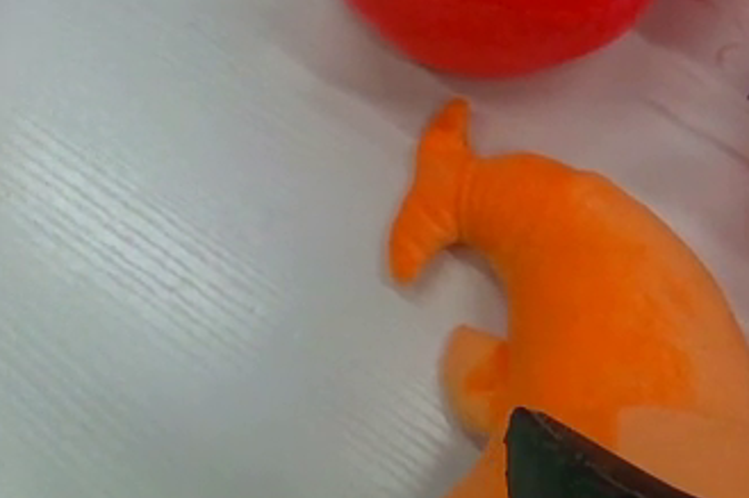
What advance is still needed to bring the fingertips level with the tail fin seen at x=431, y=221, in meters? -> 0.140 m.
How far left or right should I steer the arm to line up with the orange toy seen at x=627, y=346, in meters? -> Right by 0.101 m.
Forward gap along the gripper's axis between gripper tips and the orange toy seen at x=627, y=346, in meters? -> 0.070 m.
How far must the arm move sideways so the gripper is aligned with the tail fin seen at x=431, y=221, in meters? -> Right by 0.058 m.
